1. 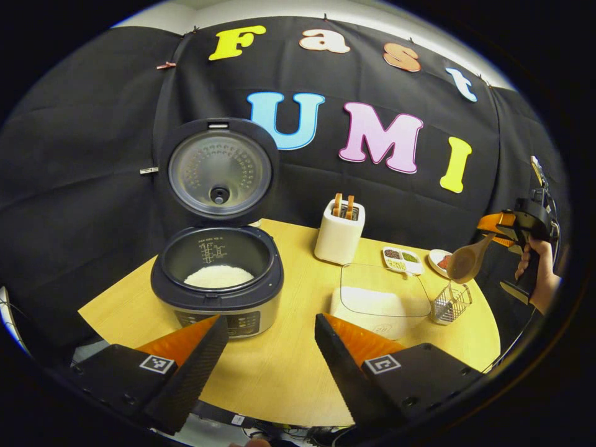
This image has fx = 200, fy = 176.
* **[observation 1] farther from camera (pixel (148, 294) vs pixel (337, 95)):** Pixel (337, 95)
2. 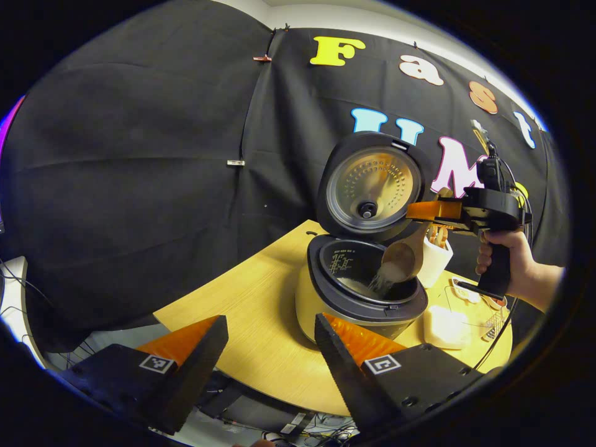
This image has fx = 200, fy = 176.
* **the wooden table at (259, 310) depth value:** 37.9 centimeters
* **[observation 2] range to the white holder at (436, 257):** 50.8 centimeters
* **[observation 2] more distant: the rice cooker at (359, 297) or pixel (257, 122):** Pixel (257, 122)
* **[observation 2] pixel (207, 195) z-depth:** 80.9 centimeters
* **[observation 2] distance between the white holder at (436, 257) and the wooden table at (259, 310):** 54.7 centimeters
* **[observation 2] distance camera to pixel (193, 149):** 66.5 centimeters
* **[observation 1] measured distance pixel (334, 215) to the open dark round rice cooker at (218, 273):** 38.0 centimeters
